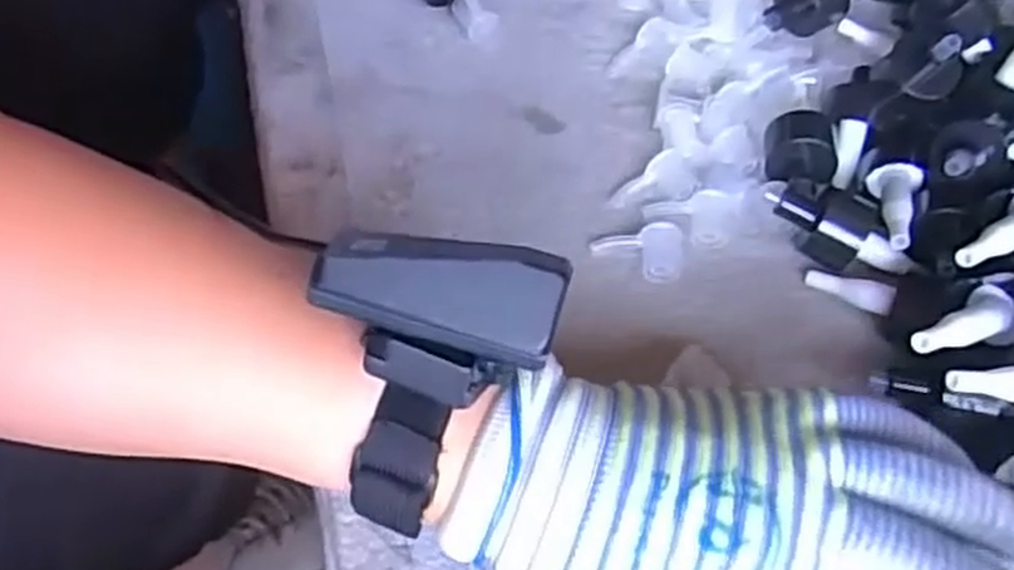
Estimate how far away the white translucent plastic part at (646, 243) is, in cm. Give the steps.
Edge pixels: (591, 254), (680, 227)
Actual size: about 3.8 cm
Apparent size = sqrt((680 - 591)^2 + (254 - 227)^2) = 93 px
Focal length: about 950 px
Distance from the camera = focal length * actual size / apparent size = 950 * 3.8 / 93 = 38.8 cm
